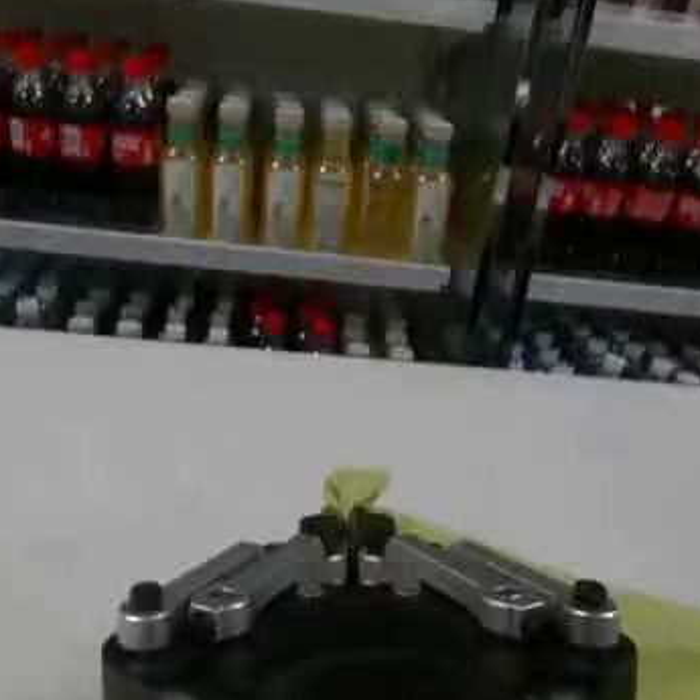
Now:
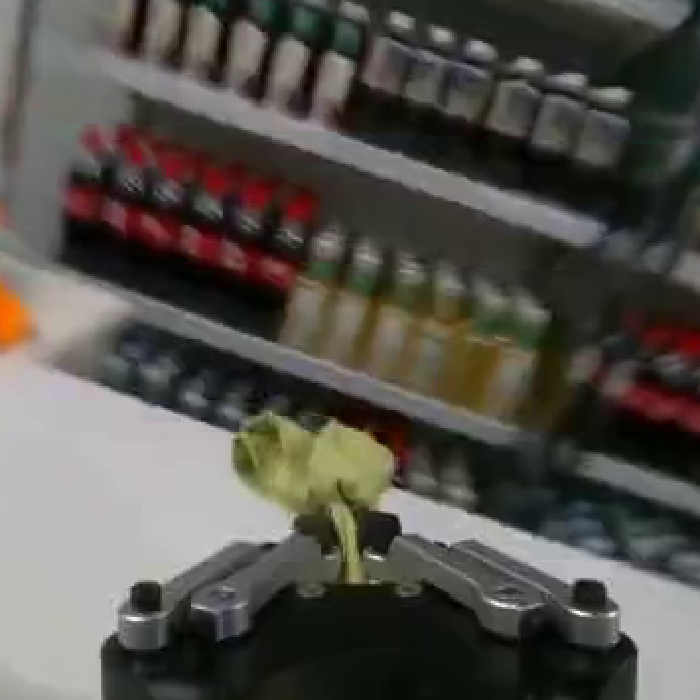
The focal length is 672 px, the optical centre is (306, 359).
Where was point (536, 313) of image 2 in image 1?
[444, 127]
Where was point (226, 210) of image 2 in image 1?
[50, 87]
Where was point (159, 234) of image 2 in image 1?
out of view
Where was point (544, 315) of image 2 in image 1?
[451, 127]
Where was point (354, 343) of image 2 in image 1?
[243, 213]
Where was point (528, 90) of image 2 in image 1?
out of view
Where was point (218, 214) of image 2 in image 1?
[40, 94]
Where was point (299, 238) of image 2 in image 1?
[148, 102]
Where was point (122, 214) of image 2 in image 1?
out of view
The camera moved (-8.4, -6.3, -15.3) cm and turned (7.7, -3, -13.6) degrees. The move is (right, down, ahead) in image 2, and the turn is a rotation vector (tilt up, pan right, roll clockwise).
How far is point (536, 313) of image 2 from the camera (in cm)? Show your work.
In image 1: (444, 127)
Lens distortion: small
With the camera's turn undone = (444, 127) rotated by (-7.7, 3, 13.6) degrees = (515, 263)
Shift in y = 263 - 313 = -50 px
Pixels from centre = 263 - 359 = -96 px
Depth = (focal length * move down - pixels from centre * move ahead) / shift = (672 * (-6.3) - (-96) * (-15.3)) / (-50) = (-4233.6 - 1468.8) / (-50) = -5702.4 / (-50) = 114.0 cm
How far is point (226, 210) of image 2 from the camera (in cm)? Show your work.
In image 1: (50, 87)
Lens distortion: small
With the camera's turn undone = (50, 87) rotated by (-7.7, 3, 13.6) degrees = (156, 145)
Shift in x = 156 - 226 = -70 px
Pixels from centre = 156 - 306 = -150 px
Depth = (focal length * move right - pixels from centre * move ahead) / shift = (672 * (-8.4) - (-150) * (-15.3)) / (-70) = (-5644.8 - 2295) / (-70) = -7939.8 / (-70) = 113.4 cm
